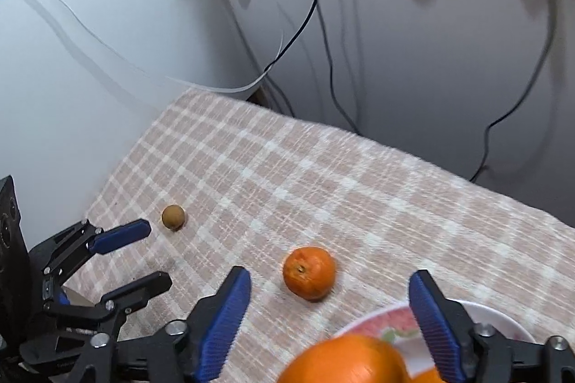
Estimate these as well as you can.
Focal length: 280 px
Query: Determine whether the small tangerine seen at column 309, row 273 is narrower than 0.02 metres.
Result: no
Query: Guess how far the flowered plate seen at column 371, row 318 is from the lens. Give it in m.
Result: 0.158
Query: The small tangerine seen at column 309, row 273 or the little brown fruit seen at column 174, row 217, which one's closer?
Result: small tangerine
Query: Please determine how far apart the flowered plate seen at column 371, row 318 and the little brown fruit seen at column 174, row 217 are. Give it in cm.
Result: 21.6
